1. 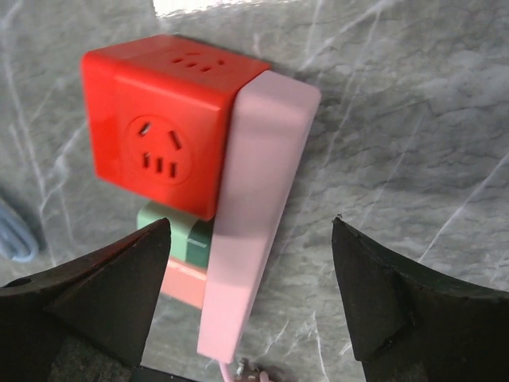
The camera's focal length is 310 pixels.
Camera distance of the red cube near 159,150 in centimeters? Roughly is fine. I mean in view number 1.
12
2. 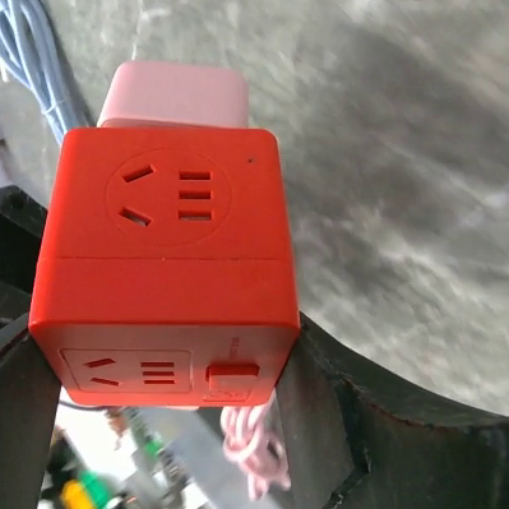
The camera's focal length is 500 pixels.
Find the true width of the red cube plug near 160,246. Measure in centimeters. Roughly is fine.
6
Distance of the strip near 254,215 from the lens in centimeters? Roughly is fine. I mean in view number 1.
14
